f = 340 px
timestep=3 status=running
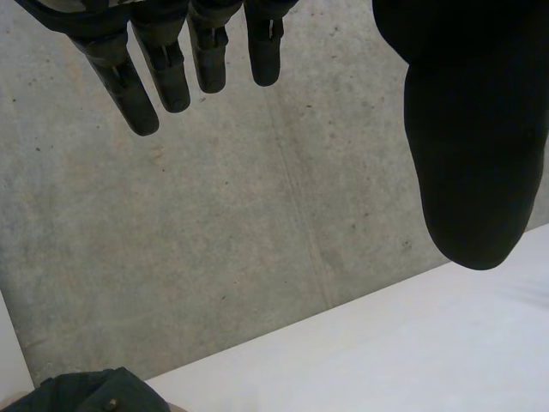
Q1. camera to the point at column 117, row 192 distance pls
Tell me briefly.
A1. I'd say 63.1 cm.

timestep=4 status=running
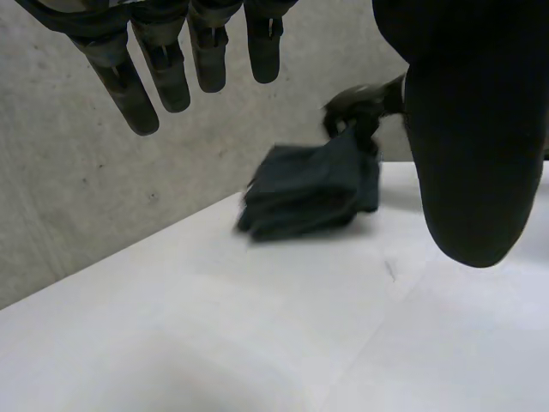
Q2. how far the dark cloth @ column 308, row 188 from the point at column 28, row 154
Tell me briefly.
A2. approx 46.6 cm

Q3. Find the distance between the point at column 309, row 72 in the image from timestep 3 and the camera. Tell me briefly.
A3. 71.4 cm from the camera.

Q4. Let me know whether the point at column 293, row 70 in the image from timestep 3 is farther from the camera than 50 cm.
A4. Yes

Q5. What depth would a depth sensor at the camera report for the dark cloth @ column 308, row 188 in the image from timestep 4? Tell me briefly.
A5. About 50.3 cm.

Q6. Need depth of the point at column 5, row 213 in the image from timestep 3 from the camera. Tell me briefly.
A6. Its depth is about 59.1 cm.

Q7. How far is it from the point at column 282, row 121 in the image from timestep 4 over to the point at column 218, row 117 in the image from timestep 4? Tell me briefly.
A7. Estimated: 22.7 cm.

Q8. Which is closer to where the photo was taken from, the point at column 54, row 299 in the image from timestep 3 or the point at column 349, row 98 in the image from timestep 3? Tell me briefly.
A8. The point at column 54, row 299 in the image from timestep 3, it seems.

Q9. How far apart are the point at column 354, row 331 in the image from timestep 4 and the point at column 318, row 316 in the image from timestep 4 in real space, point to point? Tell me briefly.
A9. That's roughly 4.4 cm.

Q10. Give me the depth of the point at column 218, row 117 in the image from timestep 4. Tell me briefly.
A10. 81.6 cm from the camera.

